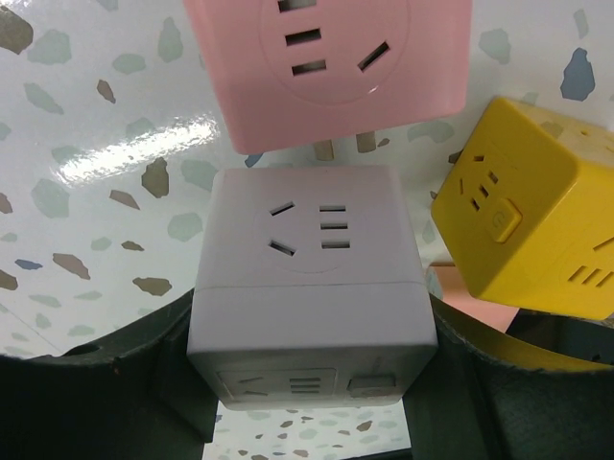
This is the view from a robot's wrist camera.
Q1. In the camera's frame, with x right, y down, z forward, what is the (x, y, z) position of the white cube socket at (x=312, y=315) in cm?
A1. (-0.1, 1.9, 9.0)

